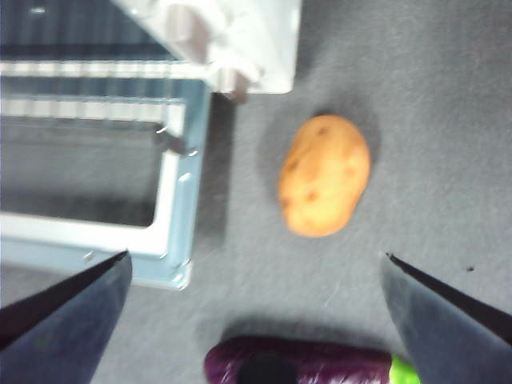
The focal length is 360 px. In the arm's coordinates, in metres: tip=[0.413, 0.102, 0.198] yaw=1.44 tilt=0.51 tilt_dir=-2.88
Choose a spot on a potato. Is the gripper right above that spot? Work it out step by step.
Potato: at (326, 166)
Spot straight below the gripper: (305, 241)
Offset right in the picture ~ 0.020 m
Offset up in the picture ~ 0.056 m
Picture right, in the arm's axes = (cos(yaw), sin(yaw)) = (cos(1.44), sin(1.44)) = (0.130, 0.991)
Picture up, in the arm's axes = (-sin(yaw), cos(yaw)) = (-0.991, 0.130)
Move = offset right * picture right + offset up * picture up = 0.020 * (0.130, 0.991) + 0.056 * (-0.991, 0.130) = (-0.053, 0.027) m
Target = tip + move = (0.413, 0.102) + (-0.053, 0.027) = (0.360, 0.129) m
Length of the move = sqrt((-0.053)**2 + 0.027**2) = 0.059 m
Lined up (within 0.02 m)? 0.059 >= 0.02, so no
